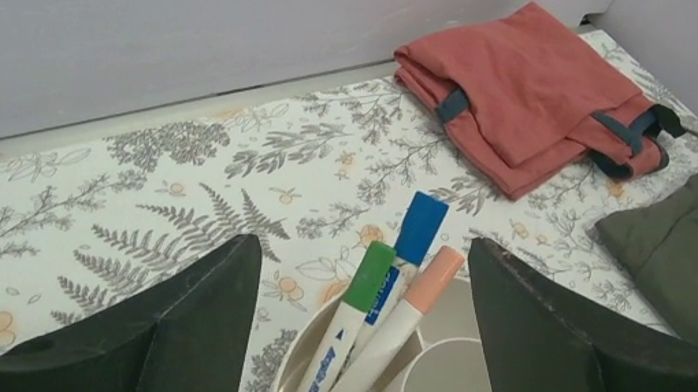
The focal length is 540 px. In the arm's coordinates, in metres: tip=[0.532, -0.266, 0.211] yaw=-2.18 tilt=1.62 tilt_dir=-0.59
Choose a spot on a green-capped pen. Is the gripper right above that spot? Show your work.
Green-capped pen: at (371, 276)
Spot straight below the gripper: (292, 390)
Error right in the image ≈ 0.024 m
Error up in the image ≈ 0.040 m
Image right, in the arm's axes = (cos(yaw), sin(yaw)) = (cos(-2.18), sin(-2.18)) = (-0.572, -0.820)
Image up, in the arm's axes = (-sin(yaw), cos(yaw)) = (0.820, -0.572)
Move = error right * image right + error up * image up = 0.024 * (-0.572, -0.820) + 0.040 * (0.820, -0.572) = (0.019, -0.043) m
New position = tip + move = (0.532, -0.266) + (0.019, -0.043) = (0.551, -0.309) m
Distance to move = sqrt(0.019^2 + (-0.043)^2) = 0.047 m
Lined up (within 0.02 m)? 0.047 >= 0.02, so no
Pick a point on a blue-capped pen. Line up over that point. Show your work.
Blue-capped pen: at (420, 229)
Spot straight below the gripper: (292, 390)
Error right in the image ≈ 0.042 m
Error up in the image ≈ 0.057 m
Image right, in the arm's axes = (cos(yaw), sin(yaw)) = (cos(-2.18), sin(-2.18)) = (-0.572, -0.820)
Image up, in the arm's axes = (-sin(yaw), cos(yaw)) = (0.820, -0.572)
Move = error right * image right + error up * image up = 0.042 * (-0.572, -0.820) + 0.057 * (0.820, -0.572) = (0.023, -0.067) m
New position = tip + move = (0.532, -0.266) + (0.023, -0.067) = (0.555, -0.333) m
Distance to move = sqrt(0.023^2 + (-0.067)^2) = 0.071 m
Lined up before moving (within 0.02 m)? 0.071 >= 0.02, so no
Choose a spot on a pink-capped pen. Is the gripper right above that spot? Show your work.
Pink-capped pen: at (433, 278)
Spot straight below the gripper: (292, 390)
Error right in the image ≈ 0.048 m
Error up in the image ≈ 0.036 m
Image right, in the arm's axes = (cos(yaw), sin(yaw)) = (cos(-2.18), sin(-2.18)) = (-0.572, -0.820)
Image up, in the arm's axes = (-sin(yaw), cos(yaw)) = (0.820, -0.572)
Move = error right * image right + error up * image up = 0.048 * (-0.572, -0.820) + 0.036 * (0.820, -0.572) = (0.002, -0.060) m
New position = tip + move = (0.532, -0.266) + (0.002, -0.060) = (0.534, -0.326) m
Distance to move = sqrt(0.002^2 + (-0.060)^2) = 0.060 m
Lined up (within 0.02 m)? 0.060 >= 0.02, so no
